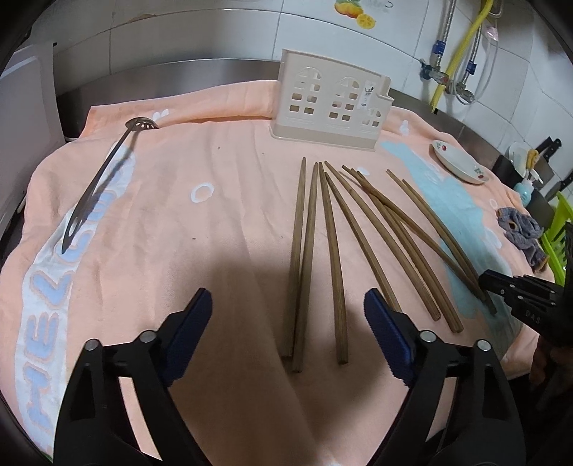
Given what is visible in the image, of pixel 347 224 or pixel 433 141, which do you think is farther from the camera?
pixel 433 141

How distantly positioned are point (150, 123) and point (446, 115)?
2.383 feet

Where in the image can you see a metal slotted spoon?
(96, 180)

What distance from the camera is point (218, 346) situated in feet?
0.384

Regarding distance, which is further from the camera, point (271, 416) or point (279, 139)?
point (279, 139)

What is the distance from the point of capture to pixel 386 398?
0.106 m

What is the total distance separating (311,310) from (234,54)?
42.9 centimetres

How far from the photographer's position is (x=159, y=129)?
0.269 m

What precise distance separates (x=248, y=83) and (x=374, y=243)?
337 mm

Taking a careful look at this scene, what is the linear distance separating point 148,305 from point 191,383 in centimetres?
6.0

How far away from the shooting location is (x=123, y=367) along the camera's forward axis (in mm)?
49

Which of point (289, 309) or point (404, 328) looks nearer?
point (404, 328)

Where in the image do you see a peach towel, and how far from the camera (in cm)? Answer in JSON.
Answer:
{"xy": [179, 222], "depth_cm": 17.6}

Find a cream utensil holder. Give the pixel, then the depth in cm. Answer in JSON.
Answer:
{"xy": [331, 102], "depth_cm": 28.4}

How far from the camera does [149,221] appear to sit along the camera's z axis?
0.169 metres

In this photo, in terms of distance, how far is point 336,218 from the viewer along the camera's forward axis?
0.217 meters

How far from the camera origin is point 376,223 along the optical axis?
219 millimetres

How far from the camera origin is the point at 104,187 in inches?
7.57

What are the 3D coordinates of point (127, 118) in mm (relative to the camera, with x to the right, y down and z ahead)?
(-299, -210, 288)

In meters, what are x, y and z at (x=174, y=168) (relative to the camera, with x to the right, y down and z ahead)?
(-0.134, -0.075, 0.227)
